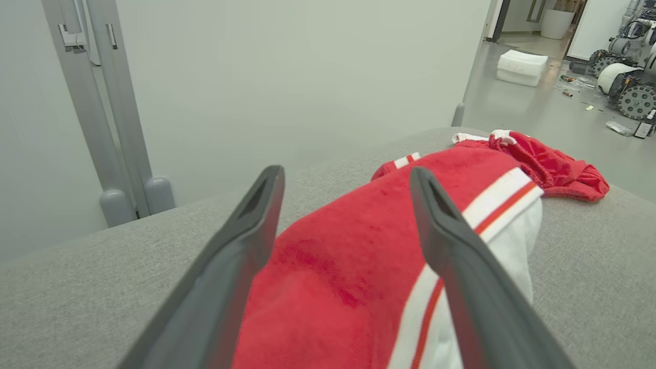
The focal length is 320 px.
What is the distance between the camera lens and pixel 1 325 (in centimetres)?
20.3

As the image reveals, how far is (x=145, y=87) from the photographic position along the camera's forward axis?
49.3cm

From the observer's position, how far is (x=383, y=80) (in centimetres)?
78.8

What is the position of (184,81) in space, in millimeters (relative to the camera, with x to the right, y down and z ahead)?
(-238, -172, 521)

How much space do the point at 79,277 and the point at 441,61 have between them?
36.53 inches

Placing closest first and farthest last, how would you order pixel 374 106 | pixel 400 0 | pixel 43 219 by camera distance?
pixel 43 219
pixel 400 0
pixel 374 106

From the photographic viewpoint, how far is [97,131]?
1.591ft

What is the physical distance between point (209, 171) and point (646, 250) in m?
0.664

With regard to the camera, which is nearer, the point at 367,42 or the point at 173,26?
the point at 173,26

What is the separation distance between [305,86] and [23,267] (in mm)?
530

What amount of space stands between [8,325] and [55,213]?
38.3cm

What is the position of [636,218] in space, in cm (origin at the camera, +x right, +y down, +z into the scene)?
(38.8, 4.4, 37.8)

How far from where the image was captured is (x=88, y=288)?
233mm

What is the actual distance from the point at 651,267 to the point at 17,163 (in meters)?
0.788

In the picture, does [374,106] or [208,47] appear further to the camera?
[374,106]

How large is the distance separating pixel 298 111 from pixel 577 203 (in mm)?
514

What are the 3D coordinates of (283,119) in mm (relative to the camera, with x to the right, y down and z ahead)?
(-93, -139, 670)

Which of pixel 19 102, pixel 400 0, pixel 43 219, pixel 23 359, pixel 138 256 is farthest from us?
pixel 400 0

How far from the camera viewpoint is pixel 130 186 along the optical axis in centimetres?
55.8

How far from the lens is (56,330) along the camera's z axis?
0.670 ft

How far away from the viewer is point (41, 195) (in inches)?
19.03

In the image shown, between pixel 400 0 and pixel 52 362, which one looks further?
pixel 400 0

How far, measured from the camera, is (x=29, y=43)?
38.5 cm
